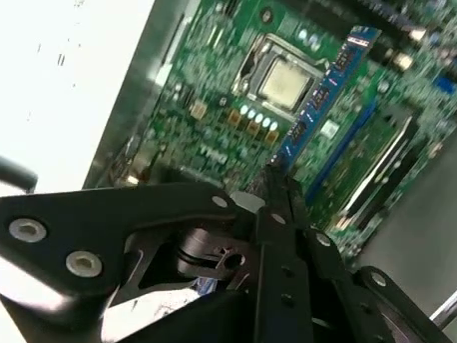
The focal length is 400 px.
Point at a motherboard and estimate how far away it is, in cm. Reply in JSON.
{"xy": [254, 54], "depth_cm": 31.8}
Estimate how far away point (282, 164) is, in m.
0.175
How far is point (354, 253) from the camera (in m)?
0.416
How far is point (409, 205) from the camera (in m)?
0.373
